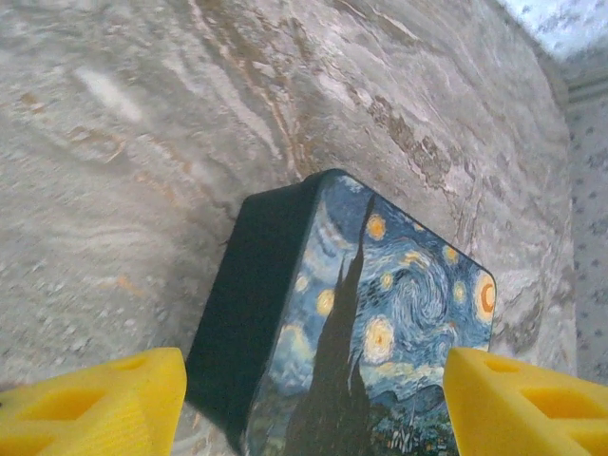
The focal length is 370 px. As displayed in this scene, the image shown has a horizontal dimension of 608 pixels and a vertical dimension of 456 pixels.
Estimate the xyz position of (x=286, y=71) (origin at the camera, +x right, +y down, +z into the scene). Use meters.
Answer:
(-0.010, -0.105, 0.249)

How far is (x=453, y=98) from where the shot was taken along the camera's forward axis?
0.385 m

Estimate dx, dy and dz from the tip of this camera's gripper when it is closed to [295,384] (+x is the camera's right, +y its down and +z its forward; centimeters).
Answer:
(-0.4, 2.9, 5.8)

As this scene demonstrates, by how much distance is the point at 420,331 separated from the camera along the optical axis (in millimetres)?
204

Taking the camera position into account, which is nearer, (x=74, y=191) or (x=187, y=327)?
(x=74, y=191)

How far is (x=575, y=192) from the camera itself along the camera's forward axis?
632 mm

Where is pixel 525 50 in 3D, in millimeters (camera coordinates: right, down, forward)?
(310, -245, 510)

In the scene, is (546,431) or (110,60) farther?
(110,60)

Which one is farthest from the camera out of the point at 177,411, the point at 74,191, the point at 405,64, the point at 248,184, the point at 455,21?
the point at 455,21

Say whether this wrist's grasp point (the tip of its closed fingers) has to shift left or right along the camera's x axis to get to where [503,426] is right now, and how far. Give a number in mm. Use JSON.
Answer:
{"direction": "right", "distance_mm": 34}

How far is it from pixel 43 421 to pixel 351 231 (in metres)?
0.135

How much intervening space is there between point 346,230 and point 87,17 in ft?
0.521

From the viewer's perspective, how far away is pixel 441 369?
0.215 m

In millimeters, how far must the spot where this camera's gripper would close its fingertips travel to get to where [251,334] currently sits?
70

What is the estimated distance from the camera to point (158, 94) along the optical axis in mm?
195

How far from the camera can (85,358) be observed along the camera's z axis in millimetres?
169

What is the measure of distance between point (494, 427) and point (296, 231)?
0.108m

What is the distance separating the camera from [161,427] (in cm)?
8.2

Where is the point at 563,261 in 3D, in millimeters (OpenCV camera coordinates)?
(400, 51, 563)

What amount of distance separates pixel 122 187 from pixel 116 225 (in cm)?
1.9

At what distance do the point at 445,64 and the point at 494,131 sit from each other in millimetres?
117

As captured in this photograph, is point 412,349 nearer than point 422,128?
Yes

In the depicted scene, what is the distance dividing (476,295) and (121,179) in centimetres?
22.5

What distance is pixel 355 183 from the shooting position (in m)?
0.177

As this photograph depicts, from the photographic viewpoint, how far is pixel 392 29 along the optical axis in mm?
326

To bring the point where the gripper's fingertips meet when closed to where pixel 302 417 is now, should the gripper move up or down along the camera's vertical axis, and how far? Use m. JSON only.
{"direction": "down", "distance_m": 0.043}

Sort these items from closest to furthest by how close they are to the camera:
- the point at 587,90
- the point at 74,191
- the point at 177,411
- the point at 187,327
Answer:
1. the point at 177,411
2. the point at 74,191
3. the point at 187,327
4. the point at 587,90
